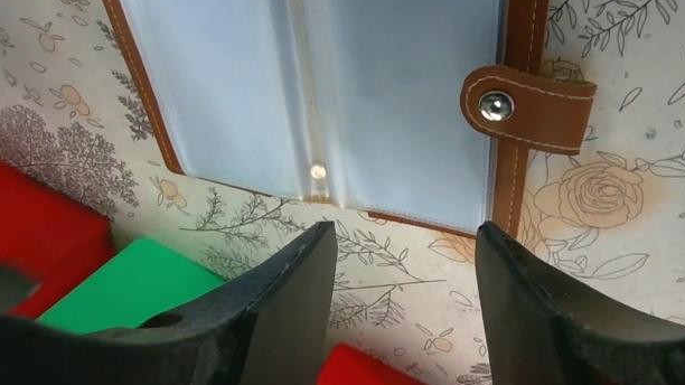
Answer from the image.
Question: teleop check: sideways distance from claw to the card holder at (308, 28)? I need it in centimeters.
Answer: 3.0 centimeters to the left, roughly.

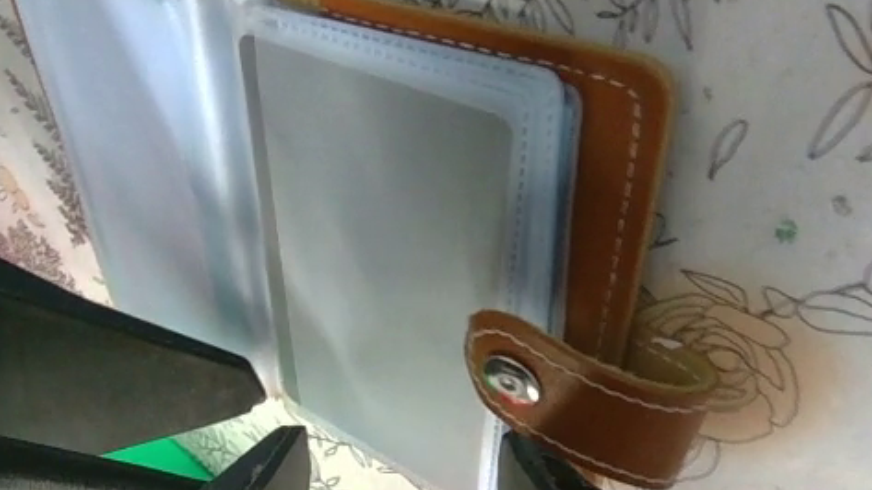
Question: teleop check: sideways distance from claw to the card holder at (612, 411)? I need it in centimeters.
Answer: 3.0 centimeters to the right, roughly.

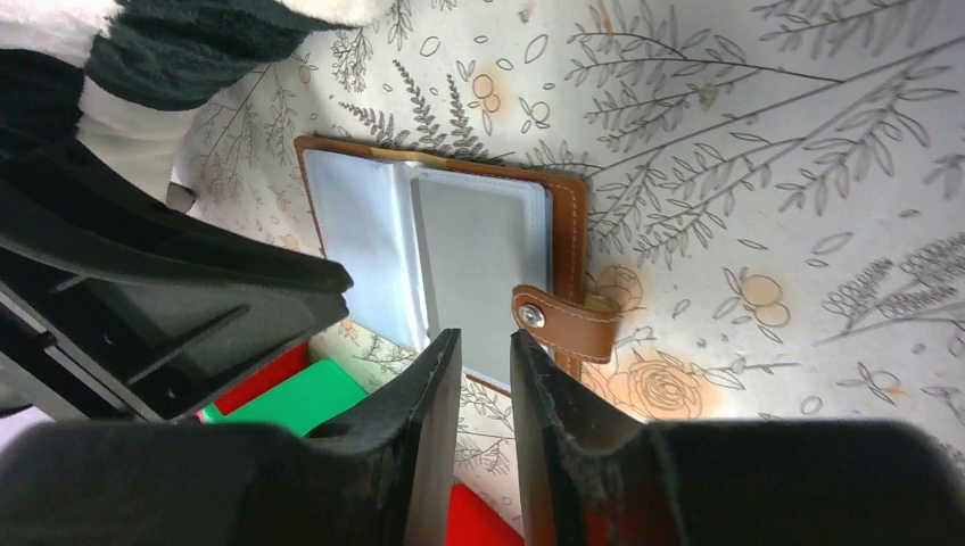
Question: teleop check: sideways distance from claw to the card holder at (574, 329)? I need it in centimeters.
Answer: 3.0 centimeters to the right, roughly.

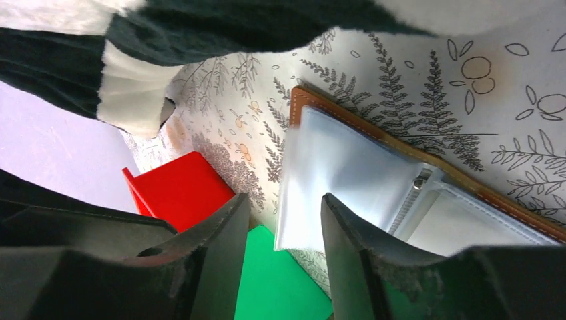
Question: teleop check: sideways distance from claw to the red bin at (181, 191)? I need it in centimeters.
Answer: 10.4 centimeters to the left, roughly.

